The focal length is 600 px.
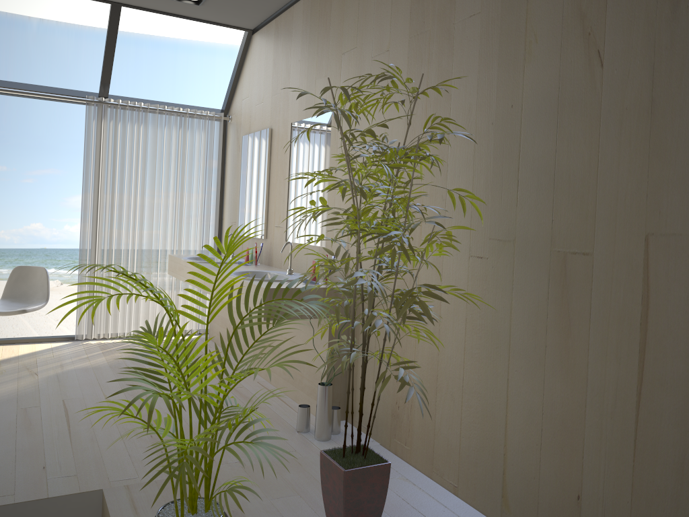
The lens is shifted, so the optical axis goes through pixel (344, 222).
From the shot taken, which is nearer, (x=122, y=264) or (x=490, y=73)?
(x=490, y=73)

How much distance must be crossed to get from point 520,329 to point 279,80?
2980 mm

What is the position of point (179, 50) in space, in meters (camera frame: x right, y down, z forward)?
(-4.18, -4.36, 15.12)

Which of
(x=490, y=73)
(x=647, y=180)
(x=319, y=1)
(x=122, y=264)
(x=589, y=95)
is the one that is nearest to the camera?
(x=647, y=180)

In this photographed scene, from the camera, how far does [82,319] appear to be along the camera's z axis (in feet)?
16.6

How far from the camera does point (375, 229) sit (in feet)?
6.90

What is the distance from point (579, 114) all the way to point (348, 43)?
6.10 feet

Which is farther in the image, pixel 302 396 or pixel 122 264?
pixel 122 264

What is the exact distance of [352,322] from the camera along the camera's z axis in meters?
2.13

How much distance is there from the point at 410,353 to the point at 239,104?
129 inches

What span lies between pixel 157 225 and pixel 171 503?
3.67 m

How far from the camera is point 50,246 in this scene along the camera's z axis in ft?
46.7

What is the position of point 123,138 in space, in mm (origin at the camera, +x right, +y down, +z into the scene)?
(-1925, -735, 5188)

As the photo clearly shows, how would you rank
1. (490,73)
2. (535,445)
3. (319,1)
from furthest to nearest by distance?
(319,1) → (490,73) → (535,445)

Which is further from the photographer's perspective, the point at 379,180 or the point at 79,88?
the point at 79,88

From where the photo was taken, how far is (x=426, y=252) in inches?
84.8

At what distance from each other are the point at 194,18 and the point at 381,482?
13.2 ft

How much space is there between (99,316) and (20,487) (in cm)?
279

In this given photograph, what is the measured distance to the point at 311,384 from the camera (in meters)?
3.56

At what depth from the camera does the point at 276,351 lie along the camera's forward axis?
4054 millimetres

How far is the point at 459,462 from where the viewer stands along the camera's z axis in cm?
256

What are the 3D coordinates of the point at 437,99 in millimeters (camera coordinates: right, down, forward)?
(435, -577, 2801)

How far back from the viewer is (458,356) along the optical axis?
8.51 ft
